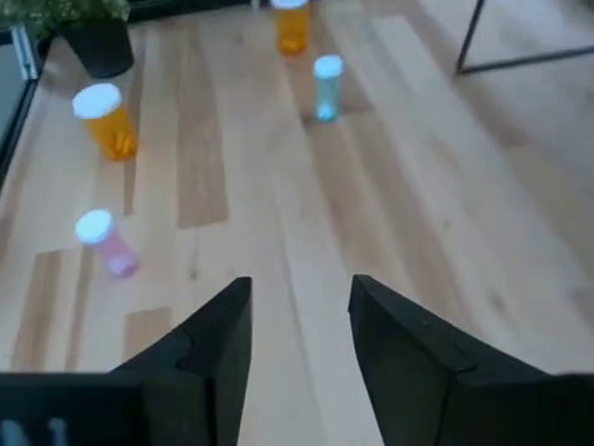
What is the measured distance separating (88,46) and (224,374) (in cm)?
50.7

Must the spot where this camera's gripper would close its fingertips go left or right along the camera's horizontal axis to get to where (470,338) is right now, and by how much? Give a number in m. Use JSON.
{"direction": "right", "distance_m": 0.028}

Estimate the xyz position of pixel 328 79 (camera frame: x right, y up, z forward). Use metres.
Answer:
(0.029, 0.136, 0.386)

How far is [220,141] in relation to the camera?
416 millimetres

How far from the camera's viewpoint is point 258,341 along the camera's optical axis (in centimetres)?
28.8

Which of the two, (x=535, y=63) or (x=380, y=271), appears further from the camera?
(x=535, y=63)

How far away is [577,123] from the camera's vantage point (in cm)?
41.2

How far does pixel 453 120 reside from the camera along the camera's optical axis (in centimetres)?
42.1

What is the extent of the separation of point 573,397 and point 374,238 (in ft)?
0.991

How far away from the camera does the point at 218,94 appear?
465mm

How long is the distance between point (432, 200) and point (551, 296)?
4.50 inches

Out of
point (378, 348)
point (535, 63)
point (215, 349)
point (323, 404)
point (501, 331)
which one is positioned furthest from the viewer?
point (535, 63)

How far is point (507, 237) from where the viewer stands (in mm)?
336

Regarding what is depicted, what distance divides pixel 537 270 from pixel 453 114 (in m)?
0.186

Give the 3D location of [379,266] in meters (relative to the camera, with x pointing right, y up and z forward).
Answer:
(0.064, -0.035, 0.322)

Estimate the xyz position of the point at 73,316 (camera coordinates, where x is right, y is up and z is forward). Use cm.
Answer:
(-17.7, -7.4, 30.2)

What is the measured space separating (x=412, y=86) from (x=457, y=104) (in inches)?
2.11

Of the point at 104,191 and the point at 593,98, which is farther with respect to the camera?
the point at 593,98

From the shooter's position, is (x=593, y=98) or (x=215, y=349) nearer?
(x=215, y=349)

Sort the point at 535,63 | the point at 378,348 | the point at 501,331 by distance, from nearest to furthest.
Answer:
the point at 378,348
the point at 501,331
the point at 535,63

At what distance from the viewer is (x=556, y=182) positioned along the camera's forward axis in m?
0.367

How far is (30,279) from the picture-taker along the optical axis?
323 millimetres

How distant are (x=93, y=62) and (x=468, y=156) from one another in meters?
0.443

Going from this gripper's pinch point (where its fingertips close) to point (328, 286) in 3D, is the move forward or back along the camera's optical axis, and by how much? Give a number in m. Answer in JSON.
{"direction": "forward", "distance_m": 0.203}

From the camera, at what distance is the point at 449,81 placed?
461 millimetres

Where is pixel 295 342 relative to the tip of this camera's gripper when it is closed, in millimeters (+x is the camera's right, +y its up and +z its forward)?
(-4, -67, 178)

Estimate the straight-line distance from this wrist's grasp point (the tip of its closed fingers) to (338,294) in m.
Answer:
0.205
